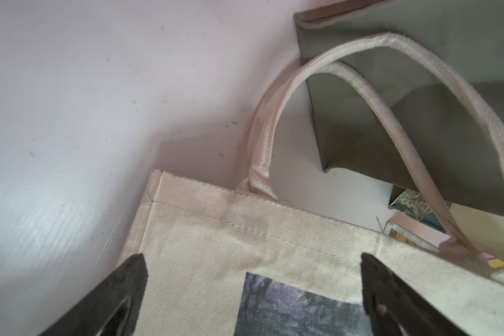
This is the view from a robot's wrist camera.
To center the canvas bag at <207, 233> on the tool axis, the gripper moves 3.3 centimetres to the left and 4.8 centimetres down.
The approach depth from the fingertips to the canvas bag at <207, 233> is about 6.1 centimetres.
